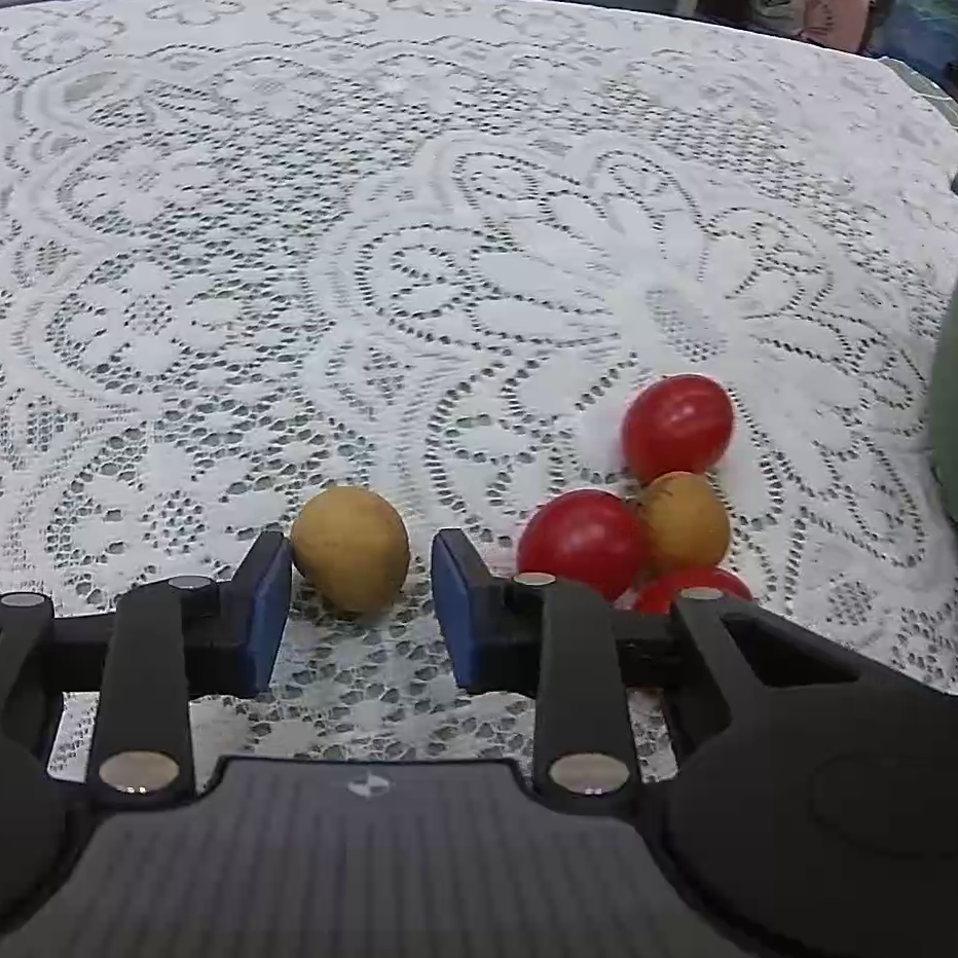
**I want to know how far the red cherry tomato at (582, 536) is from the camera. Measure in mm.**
That's 164 millimeters.

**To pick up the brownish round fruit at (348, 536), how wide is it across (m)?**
Around 0.028 meters, I'd say.

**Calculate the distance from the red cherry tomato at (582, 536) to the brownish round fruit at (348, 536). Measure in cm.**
Straight line: 5.2 centimeters.

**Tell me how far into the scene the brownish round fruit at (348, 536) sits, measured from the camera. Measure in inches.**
6.3 inches or so.

